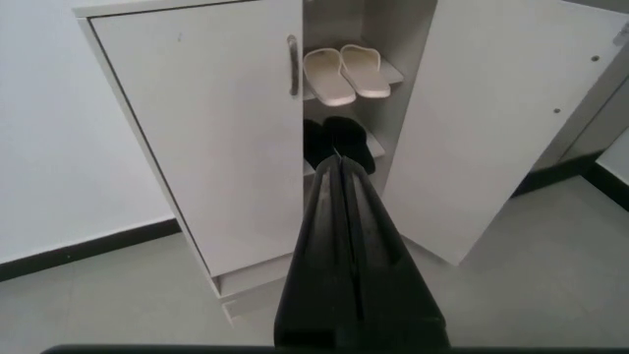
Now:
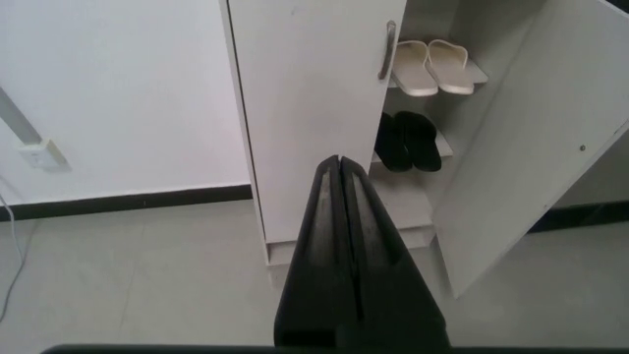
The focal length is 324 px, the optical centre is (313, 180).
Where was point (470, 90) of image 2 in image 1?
[387, 93]
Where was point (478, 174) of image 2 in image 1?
[411, 171]
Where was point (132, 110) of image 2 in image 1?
[27, 159]
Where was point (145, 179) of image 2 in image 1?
[63, 230]
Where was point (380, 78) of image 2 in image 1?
[293, 94]
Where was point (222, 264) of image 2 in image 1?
[168, 306]
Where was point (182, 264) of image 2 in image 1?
[122, 316]
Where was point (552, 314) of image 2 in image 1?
[501, 287]
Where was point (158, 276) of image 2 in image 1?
[96, 337]
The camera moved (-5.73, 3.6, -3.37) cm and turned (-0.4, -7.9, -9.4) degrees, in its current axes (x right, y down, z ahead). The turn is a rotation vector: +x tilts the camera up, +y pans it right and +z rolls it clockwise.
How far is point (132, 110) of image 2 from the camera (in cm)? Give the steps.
Match in image 1: (27, 159)
Lens distortion: small
Corrected for the turn = (27, 159) rotated by (0.4, 7.9, 9.4) degrees = (104, 121)
Parallax in x = 104 − 132 = -28 px
Pixels from centre = 104 − 313 = -209 px
Depth = (focal length × move right − pixels from centre × move ahead) / parallax = (324 × (-5.73) − (-209) × (-3.37)) / (-28) = (-1856.52 − 704.33) / (-28) = -2560.85 / (-28) = 91.5 cm
